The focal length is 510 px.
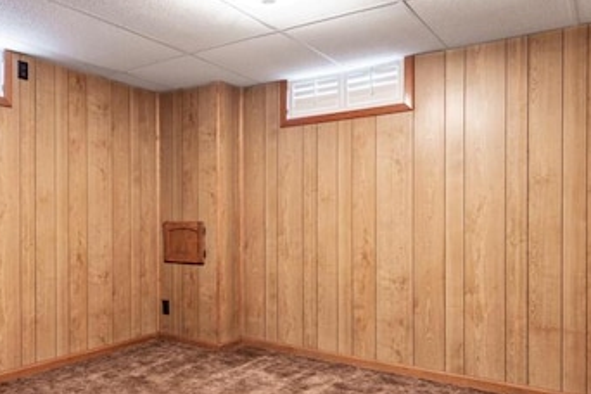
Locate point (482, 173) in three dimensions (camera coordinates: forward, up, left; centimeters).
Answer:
(381, 14, -122)

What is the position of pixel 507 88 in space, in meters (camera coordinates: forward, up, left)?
(3.78, 0.69, -1.34)

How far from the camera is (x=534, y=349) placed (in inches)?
141

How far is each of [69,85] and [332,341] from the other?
9.64ft

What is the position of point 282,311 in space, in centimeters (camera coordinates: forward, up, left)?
(443, -100, 13)

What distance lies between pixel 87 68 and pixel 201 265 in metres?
1.92

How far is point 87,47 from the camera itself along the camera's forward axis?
3.39 meters

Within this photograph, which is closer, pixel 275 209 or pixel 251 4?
pixel 251 4

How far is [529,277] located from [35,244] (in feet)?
11.2

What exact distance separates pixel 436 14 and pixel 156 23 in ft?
5.33

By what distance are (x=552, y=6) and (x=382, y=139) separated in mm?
1303

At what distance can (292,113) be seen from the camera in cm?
450

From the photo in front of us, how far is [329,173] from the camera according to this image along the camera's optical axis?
4.31m

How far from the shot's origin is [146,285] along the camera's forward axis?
454 cm

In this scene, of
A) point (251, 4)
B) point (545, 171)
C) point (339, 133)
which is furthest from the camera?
point (339, 133)

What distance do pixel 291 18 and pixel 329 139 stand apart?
133 centimetres

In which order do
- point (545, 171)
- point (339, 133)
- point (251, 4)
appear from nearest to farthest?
point (251, 4) → point (545, 171) → point (339, 133)

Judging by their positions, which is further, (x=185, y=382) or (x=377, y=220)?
(x=377, y=220)

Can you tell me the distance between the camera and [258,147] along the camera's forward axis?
4640mm

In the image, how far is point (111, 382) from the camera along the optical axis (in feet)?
10.9

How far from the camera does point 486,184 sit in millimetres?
3797

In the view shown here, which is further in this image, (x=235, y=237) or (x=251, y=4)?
(x=235, y=237)

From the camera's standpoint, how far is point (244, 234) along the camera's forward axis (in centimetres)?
464
